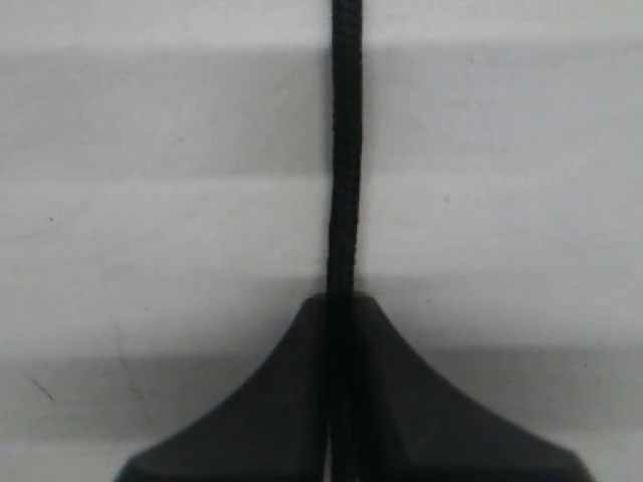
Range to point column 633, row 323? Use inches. 4.7 inches
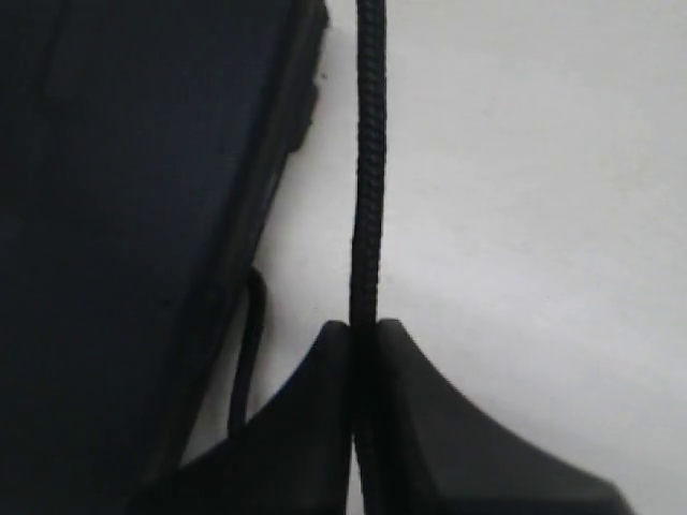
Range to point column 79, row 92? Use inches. 6.7 inches
